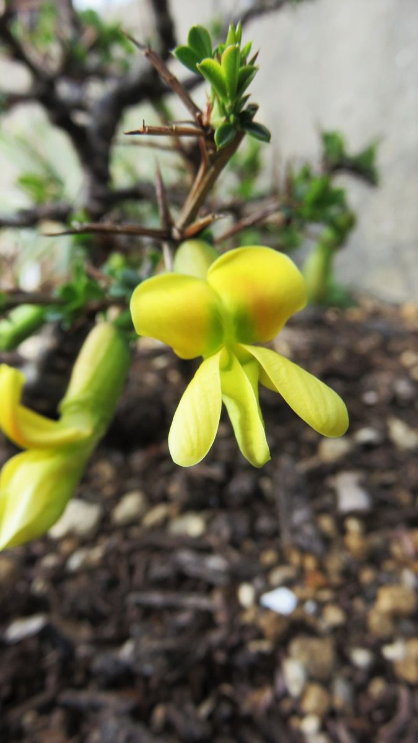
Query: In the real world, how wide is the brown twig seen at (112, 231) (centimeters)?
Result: 0.1 centimeters
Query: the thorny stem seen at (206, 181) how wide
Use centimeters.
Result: 0.2 centimeters
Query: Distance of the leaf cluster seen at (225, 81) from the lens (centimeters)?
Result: 5.2 centimeters
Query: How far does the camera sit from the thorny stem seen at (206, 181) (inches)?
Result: 2.4 inches
